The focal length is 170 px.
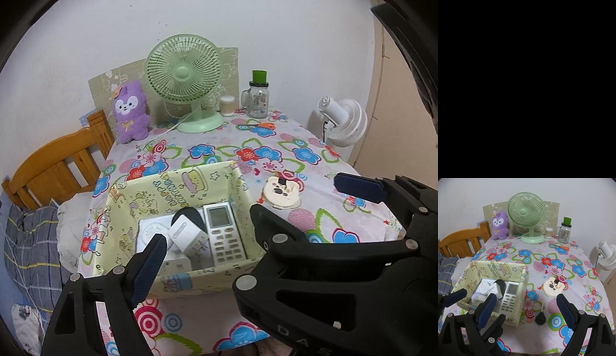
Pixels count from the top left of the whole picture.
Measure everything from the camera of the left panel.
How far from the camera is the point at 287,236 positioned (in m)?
0.069

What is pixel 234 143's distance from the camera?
18.07 inches

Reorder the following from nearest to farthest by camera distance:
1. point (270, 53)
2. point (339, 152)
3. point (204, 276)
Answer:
point (204, 276) < point (270, 53) < point (339, 152)

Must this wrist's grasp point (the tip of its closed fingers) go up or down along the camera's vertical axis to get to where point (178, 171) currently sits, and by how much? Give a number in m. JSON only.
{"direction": "up", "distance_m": 0.063}

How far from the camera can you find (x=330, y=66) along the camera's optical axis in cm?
57.4

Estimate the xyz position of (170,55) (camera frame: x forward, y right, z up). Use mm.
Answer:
(312, -128, 348)

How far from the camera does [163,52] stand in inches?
11.97

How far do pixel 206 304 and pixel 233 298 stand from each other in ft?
0.126

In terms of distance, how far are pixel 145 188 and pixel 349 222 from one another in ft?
1.216

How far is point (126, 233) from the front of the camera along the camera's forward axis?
0.726ft

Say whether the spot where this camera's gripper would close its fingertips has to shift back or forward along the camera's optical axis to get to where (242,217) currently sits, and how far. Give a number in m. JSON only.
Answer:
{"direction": "forward", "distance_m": 0.089}

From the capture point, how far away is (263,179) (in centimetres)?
35.2

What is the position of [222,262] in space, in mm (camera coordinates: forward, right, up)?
(207, 3, -93)

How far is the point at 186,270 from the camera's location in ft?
0.582

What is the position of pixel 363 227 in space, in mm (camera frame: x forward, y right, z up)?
(241, 284, -73)

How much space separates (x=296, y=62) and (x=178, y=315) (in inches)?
37.41

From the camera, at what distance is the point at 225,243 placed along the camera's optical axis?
226 millimetres

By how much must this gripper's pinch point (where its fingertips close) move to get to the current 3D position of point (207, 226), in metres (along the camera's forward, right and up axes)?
(0.116, -0.019, -0.017)

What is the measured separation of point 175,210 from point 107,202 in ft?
0.375

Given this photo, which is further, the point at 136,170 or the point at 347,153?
the point at 347,153

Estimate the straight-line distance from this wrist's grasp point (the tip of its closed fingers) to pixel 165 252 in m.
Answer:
0.045

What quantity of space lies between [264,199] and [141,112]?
1.614 ft

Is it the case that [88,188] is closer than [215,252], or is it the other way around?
[215,252]

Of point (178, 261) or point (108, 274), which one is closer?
point (108, 274)

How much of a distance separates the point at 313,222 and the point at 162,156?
40.1 cm

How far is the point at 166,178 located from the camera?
23.2cm

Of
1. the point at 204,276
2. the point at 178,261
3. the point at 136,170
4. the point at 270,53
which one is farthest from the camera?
the point at 270,53
